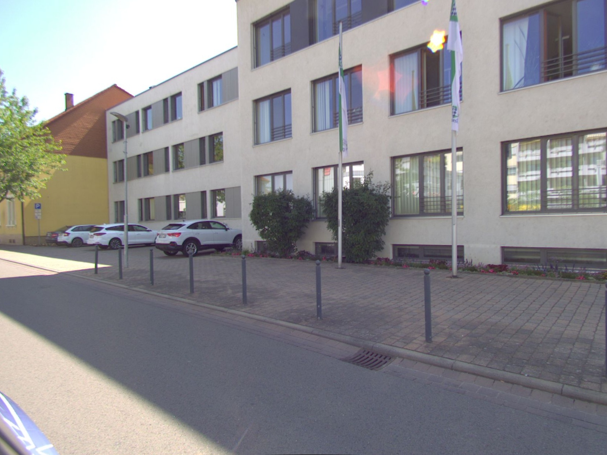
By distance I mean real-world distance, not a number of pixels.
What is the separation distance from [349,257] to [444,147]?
4.24 metres

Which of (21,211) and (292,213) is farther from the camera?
(21,211)

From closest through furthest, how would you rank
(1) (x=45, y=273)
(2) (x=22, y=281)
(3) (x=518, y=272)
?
(3) (x=518, y=272)
(2) (x=22, y=281)
(1) (x=45, y=273)

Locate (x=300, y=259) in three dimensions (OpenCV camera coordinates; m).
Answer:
(-0.10, 1.08, 13.23)

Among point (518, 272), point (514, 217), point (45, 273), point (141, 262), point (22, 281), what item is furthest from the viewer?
point (141, 262)

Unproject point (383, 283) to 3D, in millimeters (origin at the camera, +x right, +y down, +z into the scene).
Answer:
(1825, 1239, 8531)

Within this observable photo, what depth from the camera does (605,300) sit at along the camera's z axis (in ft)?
20.6

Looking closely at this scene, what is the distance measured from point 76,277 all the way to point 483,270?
37.6ft

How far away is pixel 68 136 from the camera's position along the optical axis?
3085 cm

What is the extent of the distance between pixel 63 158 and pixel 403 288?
1002 inches

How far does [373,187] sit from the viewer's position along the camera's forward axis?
38.9 ft

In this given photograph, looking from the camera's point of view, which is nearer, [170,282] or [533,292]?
[533,292]

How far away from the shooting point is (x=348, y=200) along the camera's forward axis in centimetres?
1109

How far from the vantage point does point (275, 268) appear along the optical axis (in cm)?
1187

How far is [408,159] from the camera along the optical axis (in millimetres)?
12369

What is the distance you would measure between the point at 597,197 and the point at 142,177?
27838 millimetres

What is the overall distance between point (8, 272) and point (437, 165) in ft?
49.1

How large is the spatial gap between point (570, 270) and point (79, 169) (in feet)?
111

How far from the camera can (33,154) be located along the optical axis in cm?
2459

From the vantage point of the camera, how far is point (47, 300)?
8.04 m

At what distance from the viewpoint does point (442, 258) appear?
11.3 m

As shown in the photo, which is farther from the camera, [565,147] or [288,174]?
[288,174]

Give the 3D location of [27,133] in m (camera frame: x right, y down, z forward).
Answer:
(-18.03, -5.99, 25.28)
